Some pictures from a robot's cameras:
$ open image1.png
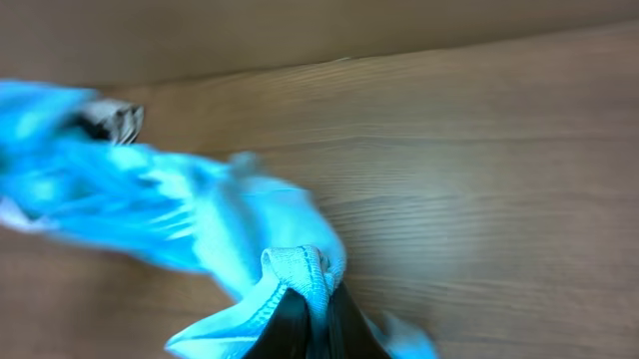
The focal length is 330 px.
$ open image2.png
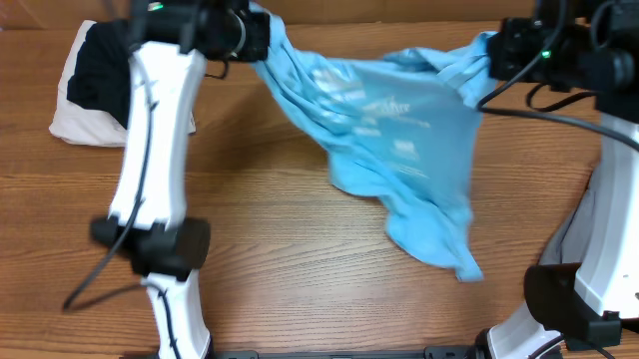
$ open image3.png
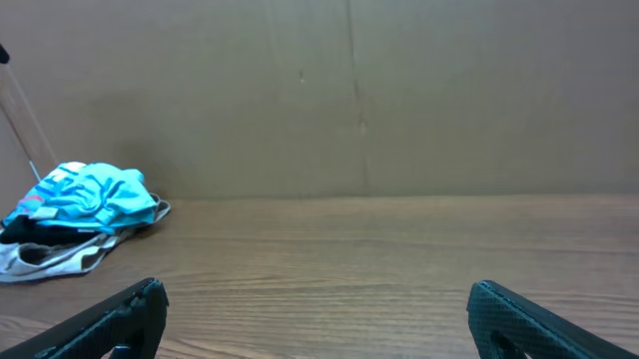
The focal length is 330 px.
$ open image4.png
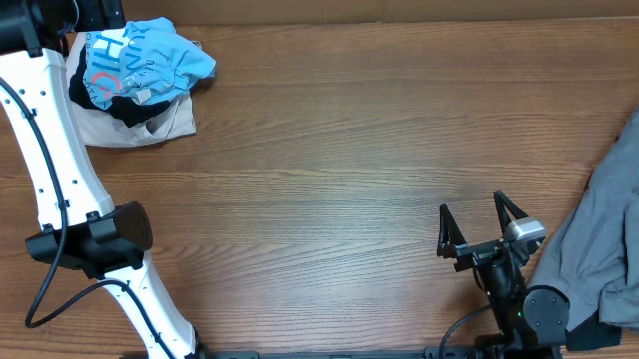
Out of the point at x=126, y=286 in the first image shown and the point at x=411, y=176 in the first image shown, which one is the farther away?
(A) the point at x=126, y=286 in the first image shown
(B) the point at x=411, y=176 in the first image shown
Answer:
A
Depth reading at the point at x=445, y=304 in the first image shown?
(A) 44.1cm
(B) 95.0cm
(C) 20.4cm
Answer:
A
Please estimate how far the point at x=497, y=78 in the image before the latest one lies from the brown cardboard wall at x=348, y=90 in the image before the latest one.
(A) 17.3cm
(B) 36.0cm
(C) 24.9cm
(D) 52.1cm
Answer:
C
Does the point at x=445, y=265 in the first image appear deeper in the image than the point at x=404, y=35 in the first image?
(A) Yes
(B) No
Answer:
B
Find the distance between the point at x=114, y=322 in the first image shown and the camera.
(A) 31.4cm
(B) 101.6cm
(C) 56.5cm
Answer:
C
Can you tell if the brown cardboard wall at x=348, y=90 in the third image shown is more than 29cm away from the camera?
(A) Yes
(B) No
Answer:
A
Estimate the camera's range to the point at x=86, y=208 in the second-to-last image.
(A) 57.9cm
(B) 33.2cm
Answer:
A
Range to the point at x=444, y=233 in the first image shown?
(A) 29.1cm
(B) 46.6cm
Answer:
B
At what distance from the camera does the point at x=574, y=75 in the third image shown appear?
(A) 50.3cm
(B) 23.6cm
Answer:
A
